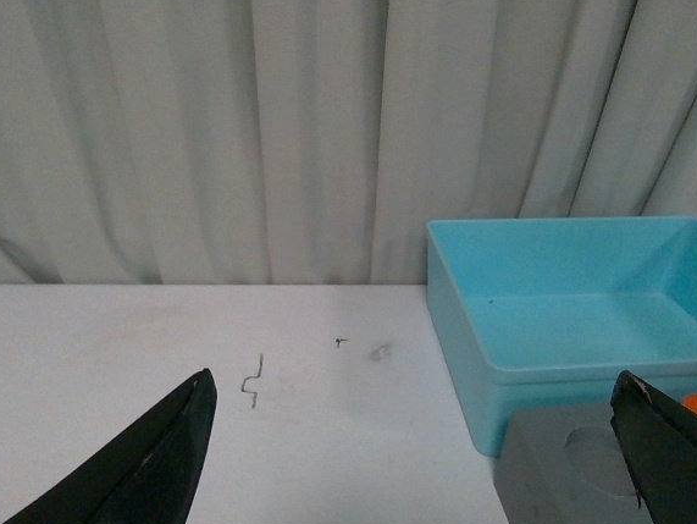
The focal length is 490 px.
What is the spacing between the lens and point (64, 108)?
0.471m

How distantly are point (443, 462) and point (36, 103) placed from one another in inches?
19.26

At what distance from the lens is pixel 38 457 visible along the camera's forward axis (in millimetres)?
390

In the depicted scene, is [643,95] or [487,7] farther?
[643,95]

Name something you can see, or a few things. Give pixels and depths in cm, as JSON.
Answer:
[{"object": "round-recess cube", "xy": [566, 486], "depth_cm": 27.1}]

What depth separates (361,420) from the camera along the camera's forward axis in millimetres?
419

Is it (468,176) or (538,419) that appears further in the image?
(468,176)

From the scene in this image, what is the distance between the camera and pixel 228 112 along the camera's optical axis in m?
0.484

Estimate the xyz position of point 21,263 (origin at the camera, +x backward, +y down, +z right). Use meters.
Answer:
(-0.597, 0.002, -0.398)

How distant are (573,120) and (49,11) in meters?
0.495

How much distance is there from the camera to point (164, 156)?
49.4cm

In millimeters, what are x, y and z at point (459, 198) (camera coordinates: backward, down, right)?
(-534, -69, 122)

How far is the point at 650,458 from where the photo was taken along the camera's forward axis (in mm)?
86

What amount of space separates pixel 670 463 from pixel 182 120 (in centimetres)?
48.0

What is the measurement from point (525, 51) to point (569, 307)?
285 mm

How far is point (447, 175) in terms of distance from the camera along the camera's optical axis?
515mm

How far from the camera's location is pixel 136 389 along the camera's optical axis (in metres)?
0.454

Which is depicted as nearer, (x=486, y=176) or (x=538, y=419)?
(x=538, y=419)
